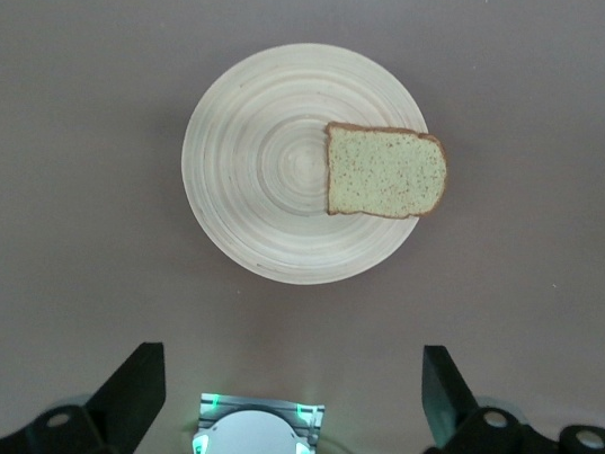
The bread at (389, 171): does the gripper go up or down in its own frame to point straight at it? up
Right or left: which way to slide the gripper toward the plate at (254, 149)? left
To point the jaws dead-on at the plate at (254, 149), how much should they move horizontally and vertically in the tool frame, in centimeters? left 7.5 cm, up 7.7 cm
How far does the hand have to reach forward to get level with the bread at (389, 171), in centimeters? around 35.8 cm
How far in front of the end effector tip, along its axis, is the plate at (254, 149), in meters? around 0.380 m
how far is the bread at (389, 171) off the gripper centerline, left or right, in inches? right 3.4 in
